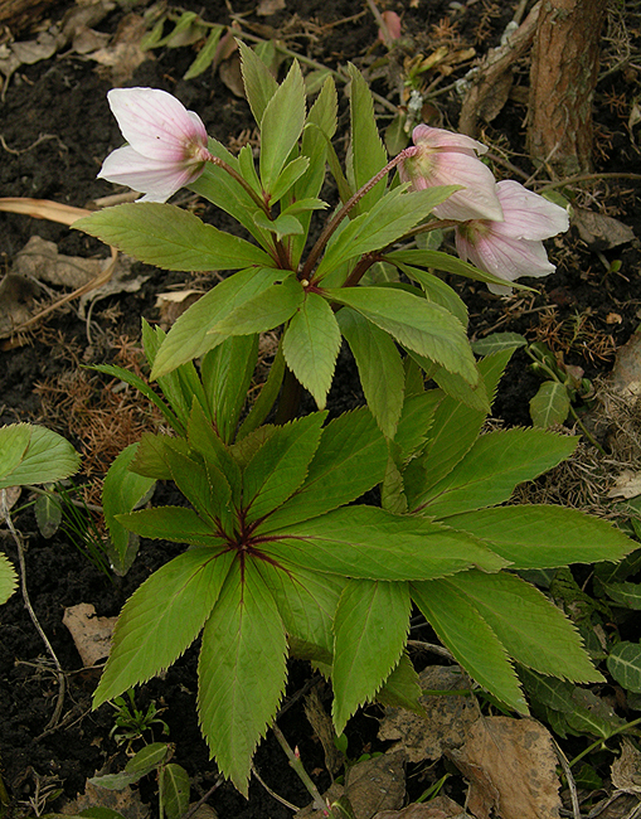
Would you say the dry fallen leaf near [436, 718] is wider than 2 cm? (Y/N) Y
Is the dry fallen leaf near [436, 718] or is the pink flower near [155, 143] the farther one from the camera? The dry fallen leaf
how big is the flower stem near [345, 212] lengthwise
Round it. 7 cm
